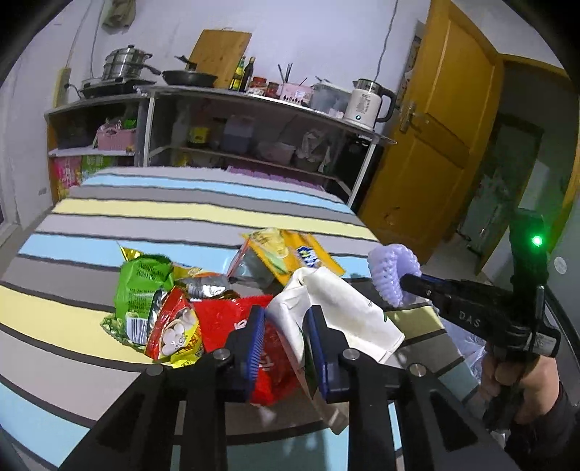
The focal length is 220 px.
Operator: From the camera's viewpoint, is the striped table at (181, 214) closer in than the white paper bag at (341, 312)?
Robot: No
Operator: From the camera's viewpoint, is the spot at pixel (251, 365) closer in than the spot at pixel (195, 127)?
Robot: Yes
Operator: Depth reading at the spot at pixel (310, 119)?
Robot: About 108.9 cm
Operator: Depth estimate for the spot at pixel (149, 210), please.
Robot: About 26.9 cm
